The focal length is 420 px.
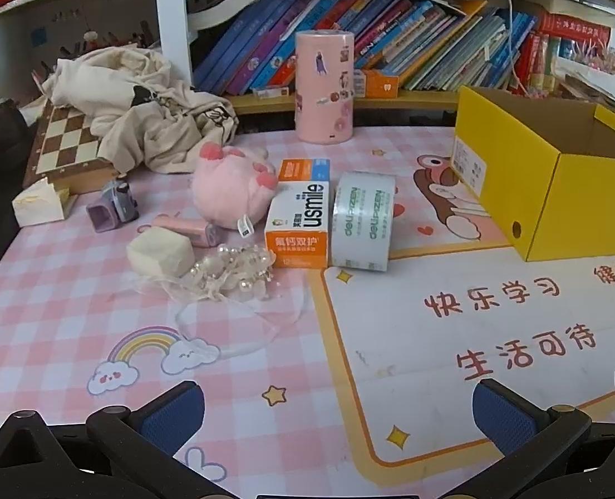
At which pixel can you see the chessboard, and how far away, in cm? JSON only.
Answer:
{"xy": [66, 144], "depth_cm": 49.9}

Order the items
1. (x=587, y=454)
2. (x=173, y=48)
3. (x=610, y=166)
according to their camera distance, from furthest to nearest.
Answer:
1. (x=173, y=48)
2. (x=610, y=166)
3. (x=587, y=454)

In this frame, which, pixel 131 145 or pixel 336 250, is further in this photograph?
pixel 131 145

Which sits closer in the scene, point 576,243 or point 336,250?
point 336,250

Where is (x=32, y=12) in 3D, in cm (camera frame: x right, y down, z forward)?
(-63.0, -54.7, 67.2)

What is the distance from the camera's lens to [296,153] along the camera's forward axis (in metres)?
0.579

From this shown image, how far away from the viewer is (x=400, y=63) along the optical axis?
69.5 cm

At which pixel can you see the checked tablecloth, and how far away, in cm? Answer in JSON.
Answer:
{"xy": [60, 323], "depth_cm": 32.3}

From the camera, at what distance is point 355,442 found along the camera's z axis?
0.235 meters

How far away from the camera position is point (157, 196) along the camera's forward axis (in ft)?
1.619

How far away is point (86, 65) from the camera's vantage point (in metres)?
0.469

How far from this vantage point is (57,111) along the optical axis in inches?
20.81

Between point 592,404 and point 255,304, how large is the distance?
277 millimetres

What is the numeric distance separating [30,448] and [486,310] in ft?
1.079

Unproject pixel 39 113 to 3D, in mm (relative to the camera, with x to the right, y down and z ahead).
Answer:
(-443, -231, 557)

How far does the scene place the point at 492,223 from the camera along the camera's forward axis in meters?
0.430

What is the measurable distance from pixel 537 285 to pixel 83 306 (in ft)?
1.375

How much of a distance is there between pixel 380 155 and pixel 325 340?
34.2 cm

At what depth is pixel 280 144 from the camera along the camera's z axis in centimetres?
60.7
